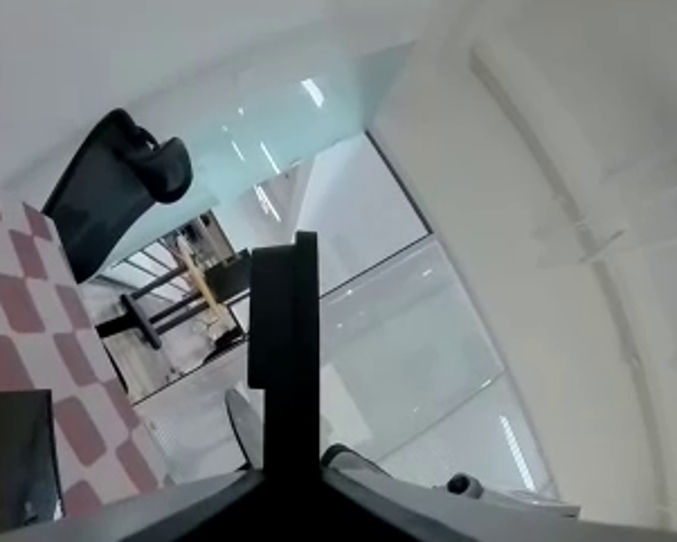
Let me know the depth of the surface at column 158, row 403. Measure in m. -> The depth is 1.84 m.
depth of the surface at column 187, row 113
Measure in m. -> Somewhere near 1.25 m.
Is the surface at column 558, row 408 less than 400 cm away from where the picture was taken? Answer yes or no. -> yes
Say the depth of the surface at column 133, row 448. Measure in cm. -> Maybe 39 cm.
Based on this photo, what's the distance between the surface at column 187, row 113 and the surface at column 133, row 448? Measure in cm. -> Looks like 128 cm.
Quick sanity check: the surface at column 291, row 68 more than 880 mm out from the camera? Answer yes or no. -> yes
